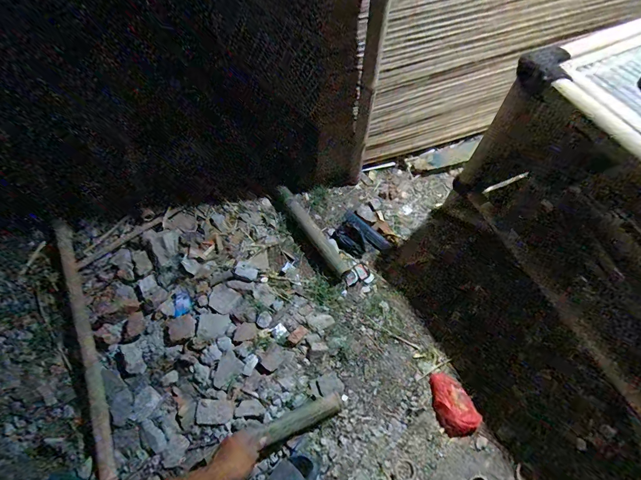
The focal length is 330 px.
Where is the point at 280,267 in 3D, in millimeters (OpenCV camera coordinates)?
(-204, 143, 1684)

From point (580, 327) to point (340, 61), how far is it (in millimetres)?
1480

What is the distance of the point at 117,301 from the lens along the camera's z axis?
5.246 ft

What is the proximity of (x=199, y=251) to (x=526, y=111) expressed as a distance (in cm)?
158.9

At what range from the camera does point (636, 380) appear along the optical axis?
1.261 m

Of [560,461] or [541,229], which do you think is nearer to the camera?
[560,461]

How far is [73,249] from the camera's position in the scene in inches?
70.12

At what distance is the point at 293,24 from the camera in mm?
1156

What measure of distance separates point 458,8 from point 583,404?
5.292 feet

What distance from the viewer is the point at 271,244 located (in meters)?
1.756

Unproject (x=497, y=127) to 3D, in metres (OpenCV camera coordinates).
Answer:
(0.744, -0.476, 1.391)

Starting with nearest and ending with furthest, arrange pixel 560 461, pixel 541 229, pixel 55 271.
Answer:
pixel 560 461
pixel 541 229
pixel 55 271

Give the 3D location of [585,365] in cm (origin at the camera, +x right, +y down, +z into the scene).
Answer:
(104.9, 49.5, 130.7)

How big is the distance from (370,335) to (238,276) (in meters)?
0.687

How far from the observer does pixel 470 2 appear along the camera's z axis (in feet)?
4.234

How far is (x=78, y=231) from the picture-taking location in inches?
70.76

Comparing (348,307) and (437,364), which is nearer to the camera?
(437,364)

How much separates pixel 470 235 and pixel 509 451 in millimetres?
899

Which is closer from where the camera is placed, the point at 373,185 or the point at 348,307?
the point at 348,307

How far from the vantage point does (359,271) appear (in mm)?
1638

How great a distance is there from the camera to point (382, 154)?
1.877 m

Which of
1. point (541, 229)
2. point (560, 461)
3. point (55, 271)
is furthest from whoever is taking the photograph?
point (55, 271)

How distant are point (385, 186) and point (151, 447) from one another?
165.2 centimetres
